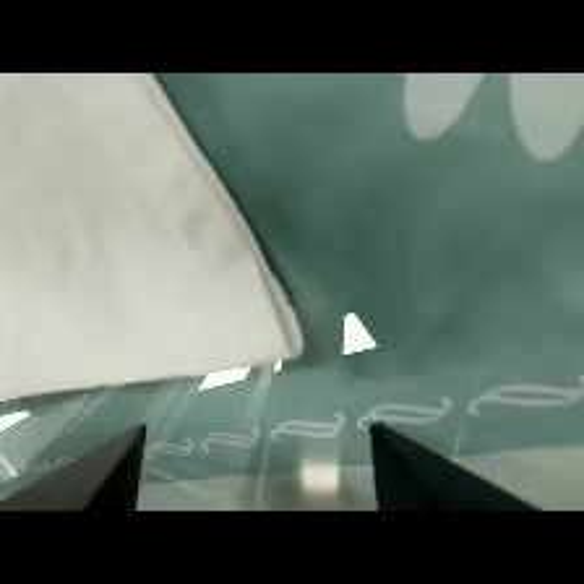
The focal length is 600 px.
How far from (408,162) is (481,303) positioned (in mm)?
45

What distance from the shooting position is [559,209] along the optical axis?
0.447 ft

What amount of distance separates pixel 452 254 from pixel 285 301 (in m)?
0.053

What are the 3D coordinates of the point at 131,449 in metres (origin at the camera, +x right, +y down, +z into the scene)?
(-0.036, 0.037, 0.175)

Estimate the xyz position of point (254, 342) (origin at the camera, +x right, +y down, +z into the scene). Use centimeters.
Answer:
(0.0, 0.6, 20.2)

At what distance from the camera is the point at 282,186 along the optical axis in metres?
0.159

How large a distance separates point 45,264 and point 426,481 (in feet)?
0.486

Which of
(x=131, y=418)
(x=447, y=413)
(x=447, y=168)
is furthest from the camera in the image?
(x=131, y=418)

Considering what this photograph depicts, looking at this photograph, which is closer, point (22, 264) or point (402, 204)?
point (402, 204)

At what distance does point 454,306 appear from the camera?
16.4 centimetres

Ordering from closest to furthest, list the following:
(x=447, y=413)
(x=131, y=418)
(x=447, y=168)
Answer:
(x=447, y=168) → (x=447, y=413) → (x=131, y=418)

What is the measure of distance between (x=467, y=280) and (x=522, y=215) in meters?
0.023

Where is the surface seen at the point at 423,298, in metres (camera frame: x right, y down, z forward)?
(0.047, -0.007, 0.166)

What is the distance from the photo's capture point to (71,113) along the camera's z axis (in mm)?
168

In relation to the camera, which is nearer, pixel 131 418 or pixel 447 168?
pixel 447 168

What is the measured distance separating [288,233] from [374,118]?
41 millimetres

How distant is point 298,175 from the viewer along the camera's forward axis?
0.509 ft

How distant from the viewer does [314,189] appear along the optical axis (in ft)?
0.512

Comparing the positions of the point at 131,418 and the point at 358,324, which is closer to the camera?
the point at 358,324

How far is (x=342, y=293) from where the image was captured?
0.575 feet

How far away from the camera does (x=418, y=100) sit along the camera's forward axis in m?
0.132

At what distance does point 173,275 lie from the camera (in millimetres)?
195
